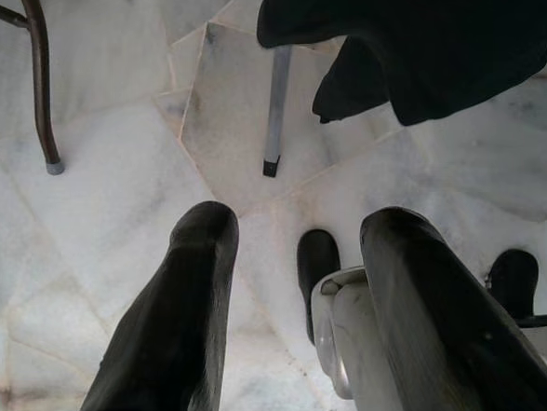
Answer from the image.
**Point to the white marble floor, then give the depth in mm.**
(x=112, y=215), 648 millimetres

